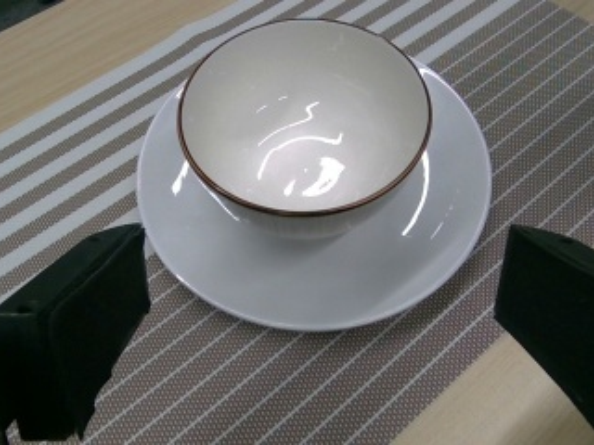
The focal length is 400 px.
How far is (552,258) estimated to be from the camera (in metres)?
0.079

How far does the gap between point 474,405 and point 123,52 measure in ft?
1.079

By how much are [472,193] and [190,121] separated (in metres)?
0.153

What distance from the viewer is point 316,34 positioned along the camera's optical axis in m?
0.213

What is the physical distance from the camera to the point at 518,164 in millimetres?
247

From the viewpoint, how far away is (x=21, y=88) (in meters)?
0.295

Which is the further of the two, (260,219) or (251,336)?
(251,336)

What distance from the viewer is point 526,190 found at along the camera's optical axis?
0.239m

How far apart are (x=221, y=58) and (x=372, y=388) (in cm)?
18.0

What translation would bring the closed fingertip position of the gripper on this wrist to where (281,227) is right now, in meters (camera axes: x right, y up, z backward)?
(-0.013, 0.006, -0.059)

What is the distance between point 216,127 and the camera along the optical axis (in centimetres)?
20.5

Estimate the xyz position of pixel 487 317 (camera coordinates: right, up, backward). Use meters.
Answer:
(0.097, -0.049, -0.207)

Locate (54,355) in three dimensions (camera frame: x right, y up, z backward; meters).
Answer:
(-0.038, -0.021, -0.062)

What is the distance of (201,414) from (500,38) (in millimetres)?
316

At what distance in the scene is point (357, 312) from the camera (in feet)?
0.637

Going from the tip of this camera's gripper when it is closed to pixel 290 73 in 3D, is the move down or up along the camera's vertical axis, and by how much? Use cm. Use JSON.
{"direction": "up", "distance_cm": 8.9}

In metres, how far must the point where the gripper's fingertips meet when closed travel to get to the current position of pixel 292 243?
0.110

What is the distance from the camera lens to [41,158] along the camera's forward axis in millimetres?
264

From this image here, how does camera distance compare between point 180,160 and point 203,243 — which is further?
point 180,160

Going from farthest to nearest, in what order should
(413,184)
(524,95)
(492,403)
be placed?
(524,95) > (413,184) > (492,403)

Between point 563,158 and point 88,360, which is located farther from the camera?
point 563,158

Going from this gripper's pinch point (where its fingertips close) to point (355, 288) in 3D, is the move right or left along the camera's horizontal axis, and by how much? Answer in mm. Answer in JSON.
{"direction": "right", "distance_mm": 23}

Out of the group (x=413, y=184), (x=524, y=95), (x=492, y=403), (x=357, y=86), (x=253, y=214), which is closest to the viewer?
(x=253, y=214)

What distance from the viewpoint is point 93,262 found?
0.075 meters

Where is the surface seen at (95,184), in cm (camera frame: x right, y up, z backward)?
(-12.9, 2.4, -25.3)

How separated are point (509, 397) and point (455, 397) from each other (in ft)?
0.082

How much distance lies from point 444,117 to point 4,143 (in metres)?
0.294
